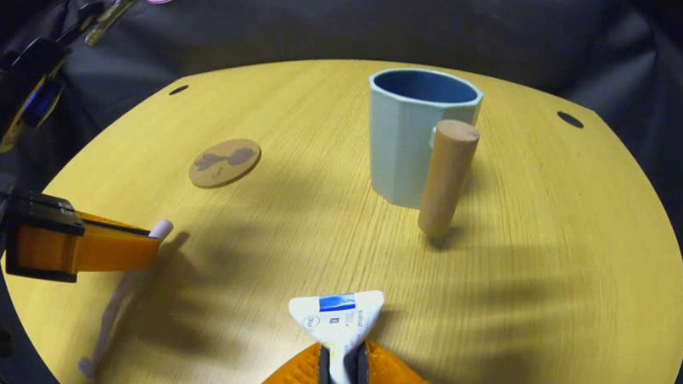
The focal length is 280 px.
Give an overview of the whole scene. A pale blue faceted mug with a wooden handle stands on a light wood table, with a round brown coaster to its left. Orange gripper parts reach in from the left and bottom edges, and the lower one is at a white item with a blue stripe. Dark material surrounds the table in the background.
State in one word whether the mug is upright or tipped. Upright
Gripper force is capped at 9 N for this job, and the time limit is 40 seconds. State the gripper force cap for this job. The gripper force is capped at 9 N.
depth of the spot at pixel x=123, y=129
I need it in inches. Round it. The spot at pixel x=123, y=129 sits about 18 inches away.
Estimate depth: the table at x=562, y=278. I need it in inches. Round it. Around 6 inches.
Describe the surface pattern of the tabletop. The tabletop has a light yellowish wood-grain pattern.
